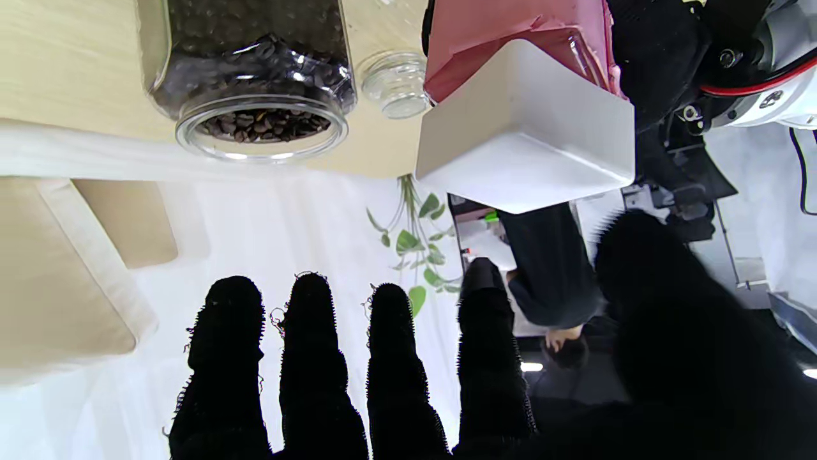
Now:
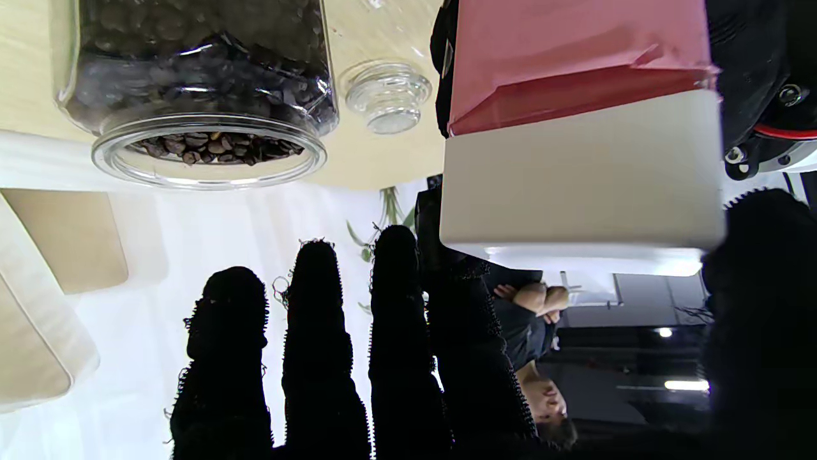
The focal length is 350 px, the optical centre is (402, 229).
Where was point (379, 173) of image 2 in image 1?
[395, 159]
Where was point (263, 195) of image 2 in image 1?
[291, 184]
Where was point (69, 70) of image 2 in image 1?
[161, 67]
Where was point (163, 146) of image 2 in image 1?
[220, 127]
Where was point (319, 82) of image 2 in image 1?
[341, 68]
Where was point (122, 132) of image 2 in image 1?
[196, 112]
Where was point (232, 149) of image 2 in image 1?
[272, 128]
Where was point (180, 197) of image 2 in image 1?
[218, 186]
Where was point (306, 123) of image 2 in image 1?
[332, 102]
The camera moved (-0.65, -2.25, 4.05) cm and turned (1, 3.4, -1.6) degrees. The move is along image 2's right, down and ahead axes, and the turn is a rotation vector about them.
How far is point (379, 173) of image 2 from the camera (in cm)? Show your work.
In image 1: (395, 159)
Lens distortion: small
Without the rotation = (395, 159) rotated by (-1, -3.4, 1.6) degrees = (376, 165)
Parallax in y = 165 - 173 = -8 px, too small to triangulate
Estimated depth ≈ 79.1 cm
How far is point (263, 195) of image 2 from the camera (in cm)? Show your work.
In image 1: (291, 184)
Lens distortion: small
Without the rotation = (291, 184) rotated by (-1, -3.4, 1.6) degrees = (269, 186)
Parallax in y = 186 - 195 = -9 px, too small to triangulate
Estimated depth ≈ 64.3 cm
